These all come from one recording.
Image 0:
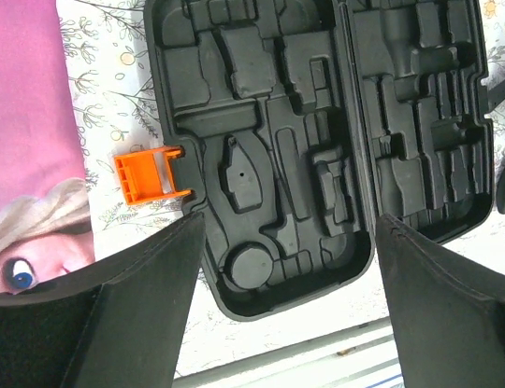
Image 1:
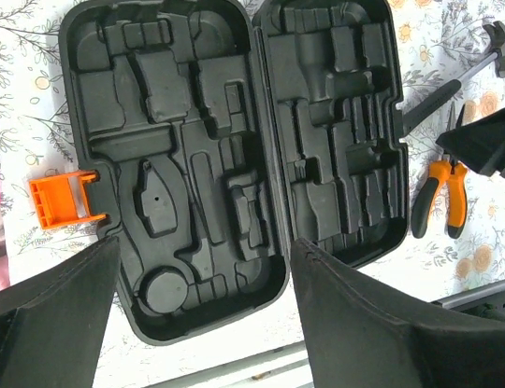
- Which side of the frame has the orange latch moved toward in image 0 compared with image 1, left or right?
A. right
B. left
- A.
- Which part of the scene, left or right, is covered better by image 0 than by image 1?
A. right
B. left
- B.
